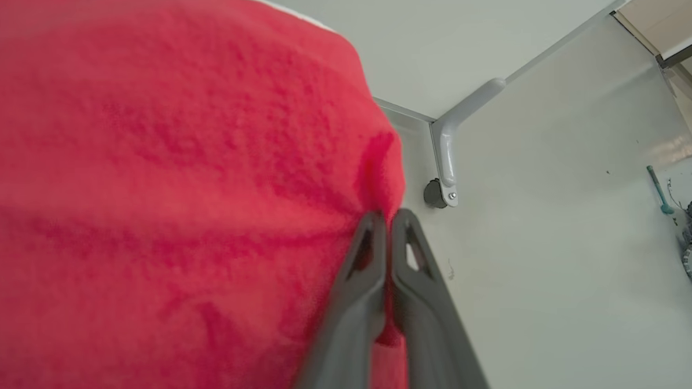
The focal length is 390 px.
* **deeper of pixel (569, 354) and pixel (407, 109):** Pixel (569, 354)
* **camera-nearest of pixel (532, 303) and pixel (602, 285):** Pixel (532, 303)
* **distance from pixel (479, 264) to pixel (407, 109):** 37 cm
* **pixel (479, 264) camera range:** 83 cm
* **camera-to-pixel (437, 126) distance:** 83 cm
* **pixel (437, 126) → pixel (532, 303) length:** 48 cm
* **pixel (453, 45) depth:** 64 cm
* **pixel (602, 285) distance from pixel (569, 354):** 33 cm
